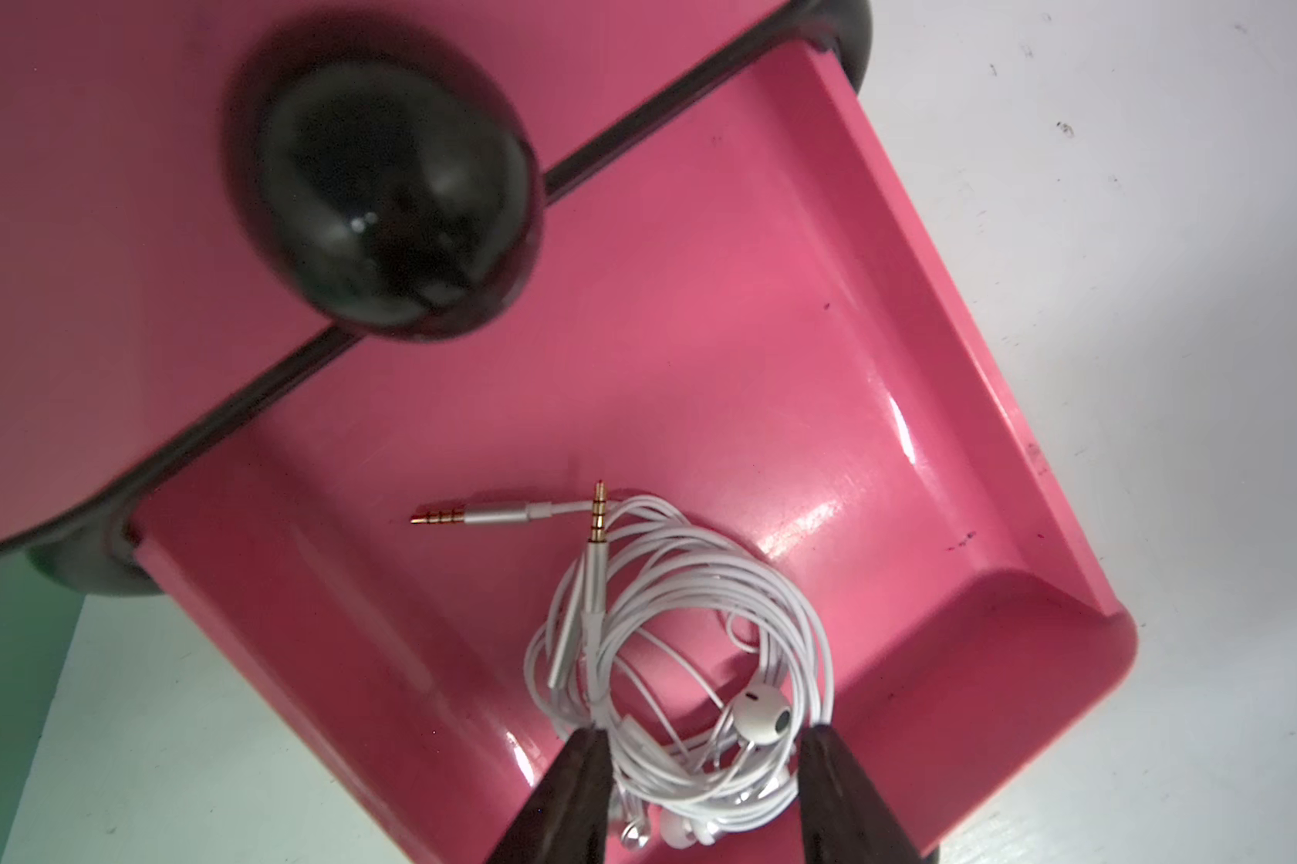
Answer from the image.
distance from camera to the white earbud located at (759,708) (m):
0.14
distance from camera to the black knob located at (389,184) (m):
0.06
